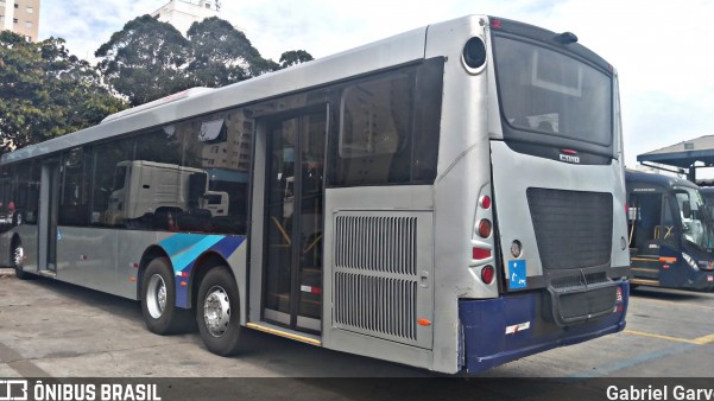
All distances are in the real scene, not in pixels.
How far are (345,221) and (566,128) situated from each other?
215 cm

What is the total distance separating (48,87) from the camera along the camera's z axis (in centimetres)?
2041

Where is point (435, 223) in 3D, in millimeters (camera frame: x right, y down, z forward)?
(595, 176, 4245)

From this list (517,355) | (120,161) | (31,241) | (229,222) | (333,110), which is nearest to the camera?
(517,355)

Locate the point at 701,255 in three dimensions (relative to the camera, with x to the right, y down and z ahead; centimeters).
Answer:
(763, 122, 1234)

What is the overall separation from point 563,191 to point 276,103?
2975 mm

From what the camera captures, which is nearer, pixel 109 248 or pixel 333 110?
pixel 333 110

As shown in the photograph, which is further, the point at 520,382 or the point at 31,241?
the point at 31,241

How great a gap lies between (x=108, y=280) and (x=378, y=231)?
5991mm

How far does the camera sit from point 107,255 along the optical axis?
8.95 m

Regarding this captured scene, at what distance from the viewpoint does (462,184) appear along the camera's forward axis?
411 centimetres

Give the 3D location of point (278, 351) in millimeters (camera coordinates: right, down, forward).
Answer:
(-947, 1831, 6777)

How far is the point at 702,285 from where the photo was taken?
12174mm

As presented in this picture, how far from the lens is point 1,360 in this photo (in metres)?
6.13

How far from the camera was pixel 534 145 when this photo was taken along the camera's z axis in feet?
15.1

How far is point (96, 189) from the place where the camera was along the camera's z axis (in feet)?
30.5

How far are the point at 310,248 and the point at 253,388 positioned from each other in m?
1.43

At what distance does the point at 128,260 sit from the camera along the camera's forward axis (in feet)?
27.5

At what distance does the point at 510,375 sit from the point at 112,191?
21.3 feet

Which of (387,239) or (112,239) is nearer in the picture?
(387,239)

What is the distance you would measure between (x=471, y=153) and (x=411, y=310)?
1289 mm

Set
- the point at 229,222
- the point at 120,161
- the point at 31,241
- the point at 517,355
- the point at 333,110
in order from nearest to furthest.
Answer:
the point at 517,355, the point at 333,110, the point at 229,222, the point at 120,161, the point at 31,241

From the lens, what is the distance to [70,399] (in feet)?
16.5
